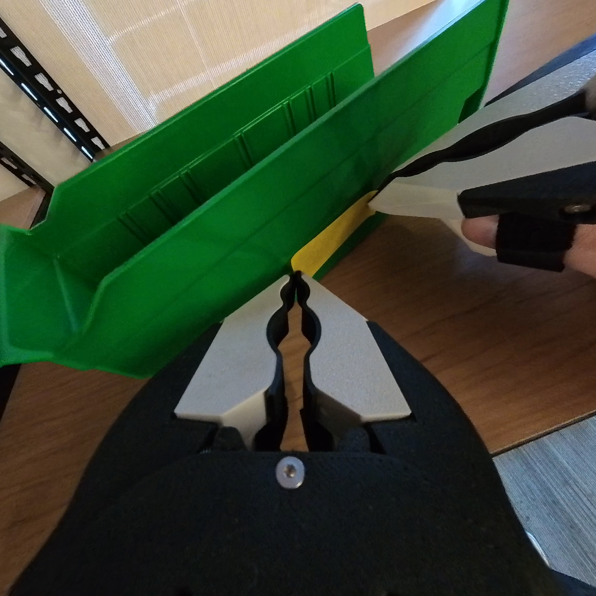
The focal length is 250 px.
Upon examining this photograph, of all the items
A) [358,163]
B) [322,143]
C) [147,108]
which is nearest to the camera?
[322,143]

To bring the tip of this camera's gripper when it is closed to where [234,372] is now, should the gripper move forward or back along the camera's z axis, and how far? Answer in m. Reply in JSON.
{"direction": "back", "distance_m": 0.077}

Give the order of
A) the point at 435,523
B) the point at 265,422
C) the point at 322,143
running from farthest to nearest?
1. the point at 322,143
2. the point at 265,422
3. the point at 435,523

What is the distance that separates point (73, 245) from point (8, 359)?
0.339 feet

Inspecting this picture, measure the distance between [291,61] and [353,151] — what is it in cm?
10.9

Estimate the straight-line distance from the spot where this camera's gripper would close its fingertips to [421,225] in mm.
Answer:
110

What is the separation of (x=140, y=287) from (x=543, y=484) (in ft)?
4.728

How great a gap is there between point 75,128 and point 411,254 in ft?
1.918

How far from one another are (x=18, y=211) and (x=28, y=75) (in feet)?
0.656

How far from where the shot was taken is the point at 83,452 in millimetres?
160

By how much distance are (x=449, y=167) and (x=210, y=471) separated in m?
0.146

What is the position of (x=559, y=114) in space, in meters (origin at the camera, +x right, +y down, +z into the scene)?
(0.102, -0.072, 0.098)

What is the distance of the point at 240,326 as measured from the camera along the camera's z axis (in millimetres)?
94

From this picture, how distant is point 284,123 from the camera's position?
0.626 feet

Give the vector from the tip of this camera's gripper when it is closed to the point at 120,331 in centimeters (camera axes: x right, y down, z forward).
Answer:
(-6.8, 2.7, -5.7)

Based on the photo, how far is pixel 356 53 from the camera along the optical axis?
0.199 metres

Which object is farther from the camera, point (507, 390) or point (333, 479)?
point (507, 390)

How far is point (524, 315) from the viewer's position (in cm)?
13.9

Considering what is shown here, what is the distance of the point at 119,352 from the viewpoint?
10.1 cm

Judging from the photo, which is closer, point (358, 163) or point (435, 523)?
point (435, 523)

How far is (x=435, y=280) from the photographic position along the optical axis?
16.4 cm

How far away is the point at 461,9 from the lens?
404 mm

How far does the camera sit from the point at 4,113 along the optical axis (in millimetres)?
391

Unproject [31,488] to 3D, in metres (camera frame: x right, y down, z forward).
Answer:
(-0.165, 0.118, 0.155)

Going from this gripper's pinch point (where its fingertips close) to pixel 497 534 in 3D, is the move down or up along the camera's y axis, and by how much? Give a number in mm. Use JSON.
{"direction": "down", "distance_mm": 57}

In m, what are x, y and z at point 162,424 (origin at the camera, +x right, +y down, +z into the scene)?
(-0.034, 0.032, 0.063)

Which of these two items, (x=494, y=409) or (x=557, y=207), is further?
(x=494, y=409)
